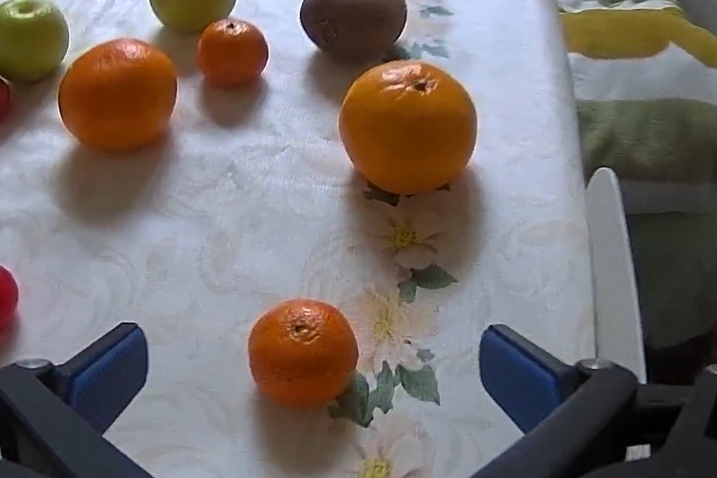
Prompt: How wide does the dimpled orange citrus fruit near (408, 121) measure? Use cm.
Response: The true width of the dimpled orange citrus fruit near (408, 121) is 6 centimeters.

Prompt: How far back from the lens is the kiwi near (351, 15)? Use cm.
Response: Seen from the camera, the kiwi near (351, 15) lies at a depth of 28 centimeters.

